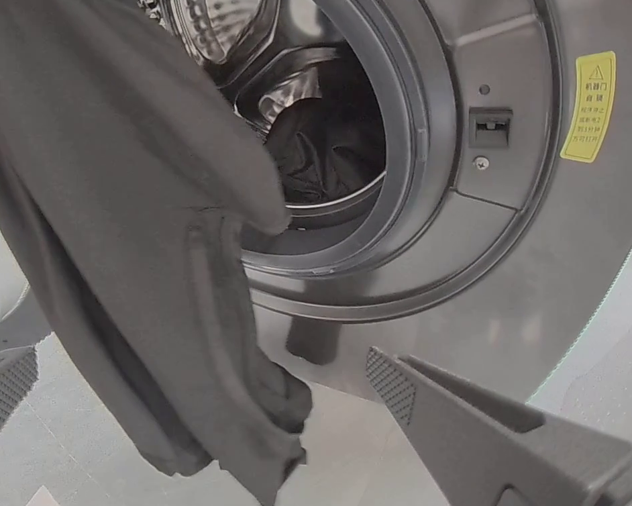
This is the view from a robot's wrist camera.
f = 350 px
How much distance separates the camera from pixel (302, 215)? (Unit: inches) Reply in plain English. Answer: It's 13.8 inches away.
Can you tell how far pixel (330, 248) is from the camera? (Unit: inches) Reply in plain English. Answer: Roughly 11.9 inches from the viewpoint.
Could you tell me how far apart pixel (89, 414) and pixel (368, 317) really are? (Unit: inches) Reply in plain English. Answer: I get 22.9 inches.
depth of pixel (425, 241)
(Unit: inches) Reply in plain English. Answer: The depth is 9.8 inches.
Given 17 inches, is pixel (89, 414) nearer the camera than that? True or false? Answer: False.
